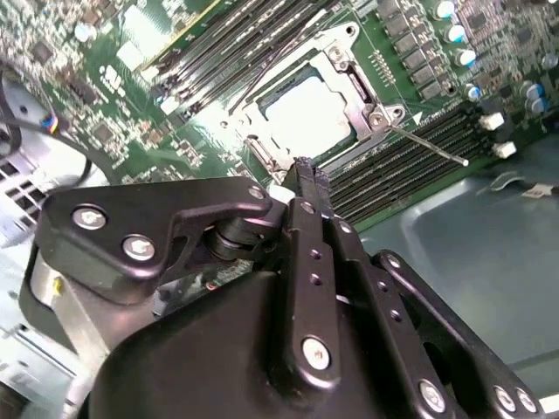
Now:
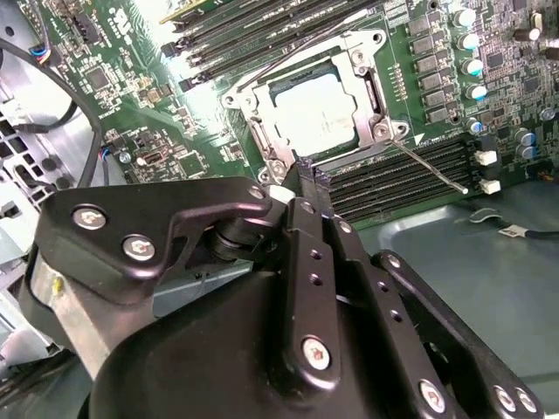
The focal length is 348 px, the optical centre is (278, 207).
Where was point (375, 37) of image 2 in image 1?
[348, 31]
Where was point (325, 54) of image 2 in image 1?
[303, 59]
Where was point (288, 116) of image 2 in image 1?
[282, 127]
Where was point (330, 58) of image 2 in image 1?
[308, 62]
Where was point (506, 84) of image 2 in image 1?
[495, 42]
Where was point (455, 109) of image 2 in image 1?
[448, 80]
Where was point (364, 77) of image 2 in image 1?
[347, 71]
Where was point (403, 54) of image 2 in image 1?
[380, 39]
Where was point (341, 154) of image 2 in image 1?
[343, 151]
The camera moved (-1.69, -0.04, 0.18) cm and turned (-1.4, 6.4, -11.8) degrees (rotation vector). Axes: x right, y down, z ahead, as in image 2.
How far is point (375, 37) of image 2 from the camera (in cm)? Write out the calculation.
In image 1: (348, 31)
Lens distortion: small
Without the rotation = (348, 31) rotated by (1.4, -6.4, 11.8) degrees = (344, 38)
Shift in x = 344 − 375 = -31 px
Pixels from centre = 344 − 278 = 66 px
Depth = (focal length × move right − pixels from centre × move ahead) / shift = (348 × (-1.69) − 66 × 0.18) / (-31) = (-588.12 − 11.88) / (-31) = -600 / (-31) = 19.4 cm
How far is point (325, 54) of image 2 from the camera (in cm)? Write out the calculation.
In image 1: (303, 59)
Lens distortion: small
Without the rotation = (303, 59) rotated by (1.4, -6.4, 11.8) degrees = (295, 54)
Shift in x = 295 − 325 = -30 px
Pixels from centre = 295 − 278 = 17 px
Depth = (focal length × move right − pixels from centre × move ahead) / shift = (348 × (-1.69) − 17 × 0.18) / (-30) = (-588.12 − 3.06) / (-30) = -591.18 / (-30) = 19.7 cm
